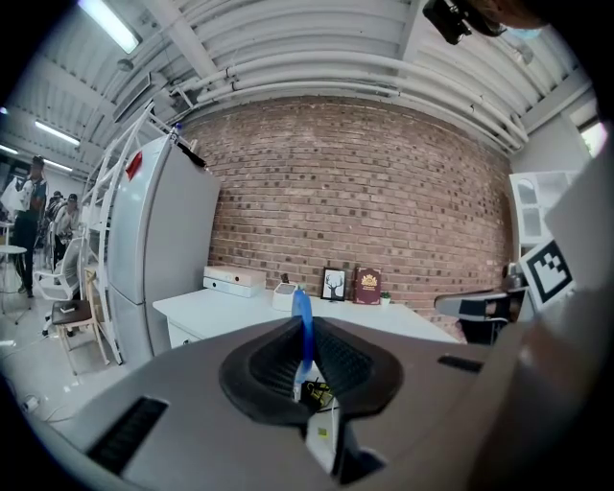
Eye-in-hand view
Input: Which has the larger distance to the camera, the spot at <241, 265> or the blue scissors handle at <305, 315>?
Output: Of the spot at <241, 265> and the blue scissors handle at <305, 315>, the one farther from the camera is the spot at <241, 265>.
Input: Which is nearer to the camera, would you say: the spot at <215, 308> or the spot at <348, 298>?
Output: Between the spot at <348, 298> and the spot at <215, 308>, the nearer to the camera turns out to be the spot at <215, 308>.
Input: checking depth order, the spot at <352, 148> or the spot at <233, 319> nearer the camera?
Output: Of the spot at <352, 148> and the spot at <233, 319>, the one in front from the camera's view is the spot at <233, 319>.
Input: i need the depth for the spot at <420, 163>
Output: Along the camera's viewing axis, the spot at <420, 163> is 91 cm out.
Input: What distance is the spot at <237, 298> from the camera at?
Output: The range from the camera to the spot at <237, 298> is 70 cm.
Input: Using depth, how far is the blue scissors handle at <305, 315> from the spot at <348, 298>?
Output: Between the blue scissors handle at <305, 315> and the spot at <348, 298>, the distance is 90 cm.
